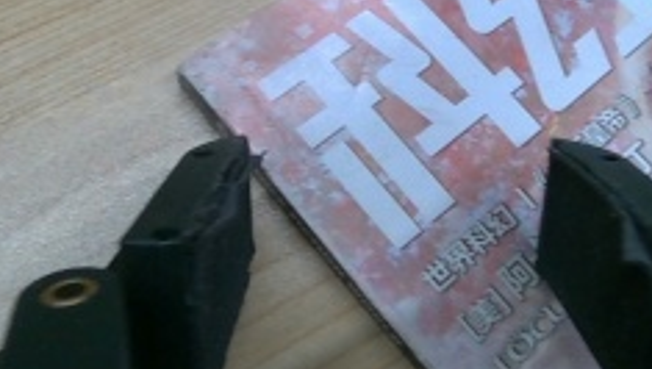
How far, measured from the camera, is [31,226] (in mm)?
107

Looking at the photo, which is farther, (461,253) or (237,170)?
(461,253)

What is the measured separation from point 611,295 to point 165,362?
55 mm

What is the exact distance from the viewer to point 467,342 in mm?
102

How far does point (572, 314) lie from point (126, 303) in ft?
0.197

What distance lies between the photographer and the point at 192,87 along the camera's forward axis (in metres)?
0.117

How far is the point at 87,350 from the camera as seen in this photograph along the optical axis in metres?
0.058

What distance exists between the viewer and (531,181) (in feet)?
0.370

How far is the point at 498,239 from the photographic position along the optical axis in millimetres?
109

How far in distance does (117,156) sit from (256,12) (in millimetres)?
40

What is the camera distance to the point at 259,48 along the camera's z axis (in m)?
0.118

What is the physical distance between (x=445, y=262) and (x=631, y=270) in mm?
39

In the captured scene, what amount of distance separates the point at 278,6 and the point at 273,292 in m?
0.057

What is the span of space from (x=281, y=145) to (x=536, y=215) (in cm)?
4.9

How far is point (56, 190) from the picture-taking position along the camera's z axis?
0.358 ft

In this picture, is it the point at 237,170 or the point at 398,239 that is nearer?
the point at 237,170

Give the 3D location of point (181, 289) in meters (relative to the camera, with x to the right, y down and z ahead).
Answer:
(-0.016, 0.012, 0.068)

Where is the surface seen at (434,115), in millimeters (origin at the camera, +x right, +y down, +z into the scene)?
(21, -13, 115)

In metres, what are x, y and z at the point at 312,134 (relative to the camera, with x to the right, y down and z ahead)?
(-0.003, -0.009, 0.113)

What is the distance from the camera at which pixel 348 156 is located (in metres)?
0.112
